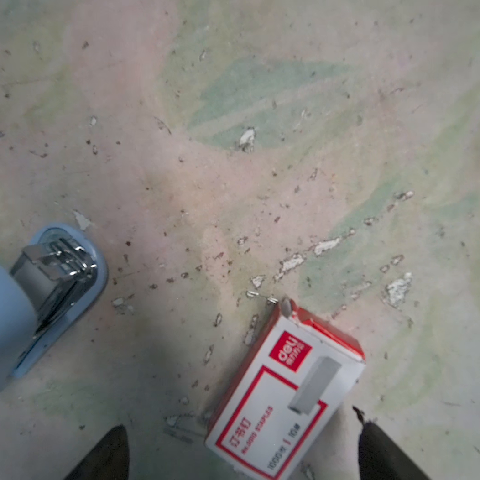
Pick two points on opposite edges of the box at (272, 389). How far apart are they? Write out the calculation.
Physical span ~ 3.2 cm
Opposite edges: (240, 369), (327, 423)
Apparent span = sqrt((327 - 240)**2 + (423 - 369)**2) = 102 px
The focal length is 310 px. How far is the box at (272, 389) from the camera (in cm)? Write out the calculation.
Depth = focal length * physical span / apparent span = 310 * 3.2 / 102 = 9.7 cm
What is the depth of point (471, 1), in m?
0.085
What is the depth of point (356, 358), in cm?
9.4
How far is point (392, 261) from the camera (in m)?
0.099
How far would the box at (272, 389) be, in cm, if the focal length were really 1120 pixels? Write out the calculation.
Depth = focal length * physical span / apparent span = 1120 * 3.2 / 102 = 35.1 cm
